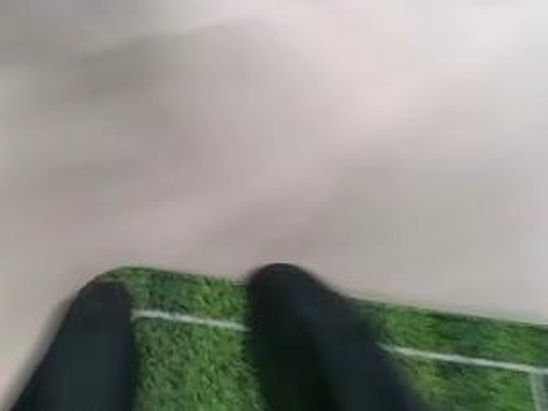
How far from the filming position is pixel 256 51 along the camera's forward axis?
0.836ft

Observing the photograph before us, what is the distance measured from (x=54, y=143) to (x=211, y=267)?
2.57 inches

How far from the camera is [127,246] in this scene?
7.60 inches

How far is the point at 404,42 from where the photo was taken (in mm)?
268

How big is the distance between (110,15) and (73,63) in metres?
0.030

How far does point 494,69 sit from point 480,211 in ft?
0.225

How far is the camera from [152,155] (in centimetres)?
21.6

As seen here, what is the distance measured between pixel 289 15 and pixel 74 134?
0.098m

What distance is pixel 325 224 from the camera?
20.8 cm

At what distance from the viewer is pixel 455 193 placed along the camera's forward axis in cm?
22.3

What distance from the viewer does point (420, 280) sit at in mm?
200

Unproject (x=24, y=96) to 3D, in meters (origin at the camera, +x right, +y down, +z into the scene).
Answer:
(-0.081, -0.036, 0.225)

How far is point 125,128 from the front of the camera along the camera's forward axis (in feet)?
0.727

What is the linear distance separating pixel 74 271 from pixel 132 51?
0.094 metres

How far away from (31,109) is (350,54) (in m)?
0.112

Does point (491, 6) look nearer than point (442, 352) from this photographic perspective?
No

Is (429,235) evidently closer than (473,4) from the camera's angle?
Yes

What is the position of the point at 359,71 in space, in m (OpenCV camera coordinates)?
(0.028, -0.046, 0.255)

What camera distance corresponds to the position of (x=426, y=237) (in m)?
0.210

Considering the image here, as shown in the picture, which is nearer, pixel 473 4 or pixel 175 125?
pixel 175 125

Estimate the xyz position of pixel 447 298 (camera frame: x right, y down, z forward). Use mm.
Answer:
(45, 25, 197)
